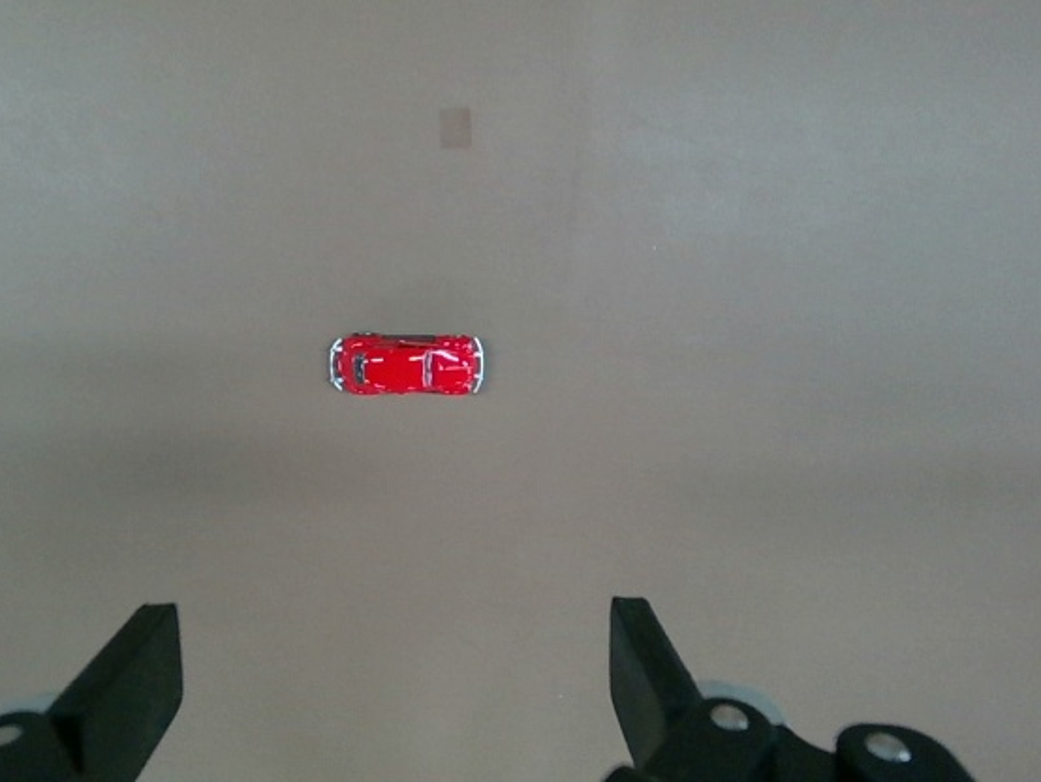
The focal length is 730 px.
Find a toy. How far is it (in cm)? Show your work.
Pixel: (406, 363)
Opposite edges: (329, 364), (483, 364)
Size in pixels = 483 − 329 = 154 px
Actual size ≈ 11.9 cm
Distance = focal length × actual size / size in pixels = 730 × 11.9 / 154 = 56.4 cm
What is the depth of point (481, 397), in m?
0.58
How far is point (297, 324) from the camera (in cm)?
56.6
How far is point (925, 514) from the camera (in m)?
0.60
